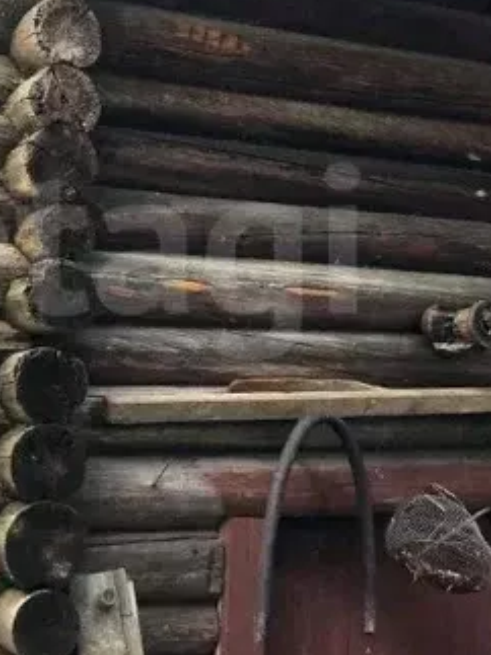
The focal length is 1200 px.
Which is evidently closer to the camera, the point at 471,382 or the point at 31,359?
the point at 31,359

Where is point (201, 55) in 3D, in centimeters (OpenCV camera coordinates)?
(-18, -113, 494)

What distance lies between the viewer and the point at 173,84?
4898 mm

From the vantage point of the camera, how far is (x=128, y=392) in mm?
4636

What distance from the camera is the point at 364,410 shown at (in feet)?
15.8

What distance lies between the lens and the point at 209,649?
15.7ft

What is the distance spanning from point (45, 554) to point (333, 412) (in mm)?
1262

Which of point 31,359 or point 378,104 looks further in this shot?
point 378,104

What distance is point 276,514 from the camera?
456 cm

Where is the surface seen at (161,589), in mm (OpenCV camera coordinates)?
(-326, 1000, 4657)

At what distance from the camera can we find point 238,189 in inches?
199

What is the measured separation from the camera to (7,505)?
4.30 metres

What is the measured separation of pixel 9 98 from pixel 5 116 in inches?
2.9

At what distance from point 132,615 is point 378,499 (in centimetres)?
121

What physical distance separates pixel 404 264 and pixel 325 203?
484 mm

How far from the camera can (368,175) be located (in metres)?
5.39

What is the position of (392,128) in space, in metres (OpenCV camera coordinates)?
(0.66, -0.90, 5.45)

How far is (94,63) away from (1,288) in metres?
0.94

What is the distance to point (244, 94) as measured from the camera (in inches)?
201

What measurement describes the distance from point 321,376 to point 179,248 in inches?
32.3
